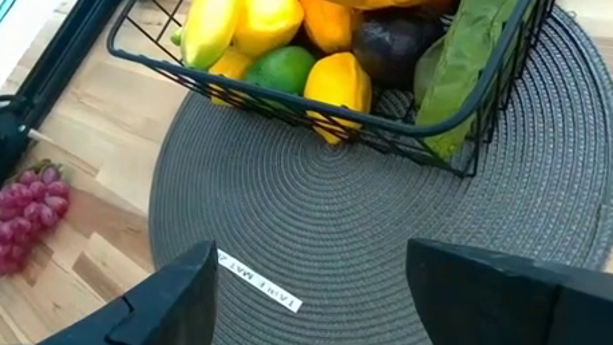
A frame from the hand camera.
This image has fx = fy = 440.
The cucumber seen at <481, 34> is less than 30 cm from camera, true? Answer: yep
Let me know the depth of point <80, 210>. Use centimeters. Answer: 45.4 cm
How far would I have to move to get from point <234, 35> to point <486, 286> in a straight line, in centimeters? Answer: 30.2 cm
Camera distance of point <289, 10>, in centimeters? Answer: 34.7 cm
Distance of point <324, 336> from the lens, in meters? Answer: 0.291 m
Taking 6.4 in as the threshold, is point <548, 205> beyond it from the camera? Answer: yep
